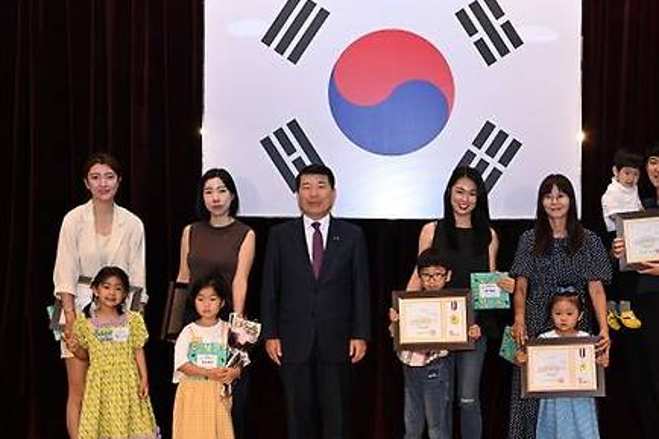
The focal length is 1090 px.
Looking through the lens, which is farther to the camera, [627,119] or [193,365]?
[627,119]

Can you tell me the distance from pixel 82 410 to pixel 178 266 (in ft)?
3.81

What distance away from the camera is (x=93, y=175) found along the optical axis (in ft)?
16.2

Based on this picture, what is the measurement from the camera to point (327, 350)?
14.9ft

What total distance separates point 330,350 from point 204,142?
147 cm

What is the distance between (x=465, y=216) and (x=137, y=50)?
1992mm

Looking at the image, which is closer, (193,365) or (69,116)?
(193,365)

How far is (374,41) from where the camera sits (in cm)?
553

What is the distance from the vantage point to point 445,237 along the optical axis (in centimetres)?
488

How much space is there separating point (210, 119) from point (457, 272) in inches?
60.5

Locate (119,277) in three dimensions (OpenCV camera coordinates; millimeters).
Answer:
(-890, 245, 4689)

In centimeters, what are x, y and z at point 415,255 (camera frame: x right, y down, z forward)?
(45, 19, 567)

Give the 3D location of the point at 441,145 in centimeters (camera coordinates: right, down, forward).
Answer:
(56, -38, 549)

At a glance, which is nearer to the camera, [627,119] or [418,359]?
[418,359]

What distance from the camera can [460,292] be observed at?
460cm

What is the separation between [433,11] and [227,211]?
1.52m

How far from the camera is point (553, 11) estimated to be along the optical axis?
216 inches

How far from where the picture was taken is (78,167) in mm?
5713

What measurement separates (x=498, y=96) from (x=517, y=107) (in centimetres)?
11

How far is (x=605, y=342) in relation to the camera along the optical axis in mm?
4632

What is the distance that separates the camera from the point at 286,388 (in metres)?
4.64
